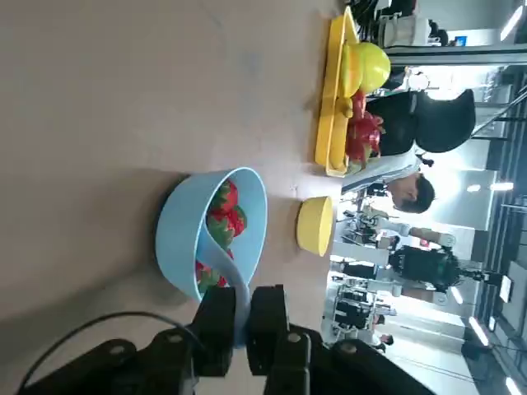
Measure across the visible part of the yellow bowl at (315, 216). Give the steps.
True span ≈ 10.0 cm
Edge pixels: (309, 251), (319, 198)
Span in the image = √((319 − 309)² + (251 − 198)²) = 54 px
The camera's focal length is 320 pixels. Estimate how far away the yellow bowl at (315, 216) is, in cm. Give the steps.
Distance = focal length × true span ÷ span in the image = 320 × 10.0 ÷ 54 = 59.3 cm
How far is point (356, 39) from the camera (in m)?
0.710
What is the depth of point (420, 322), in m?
6.179
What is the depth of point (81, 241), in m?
0.184
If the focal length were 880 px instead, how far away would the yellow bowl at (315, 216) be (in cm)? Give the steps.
Distance = focal length × true span ÷ span in the image = 880 × 10.0 ÷ 54 = 163.0 cm
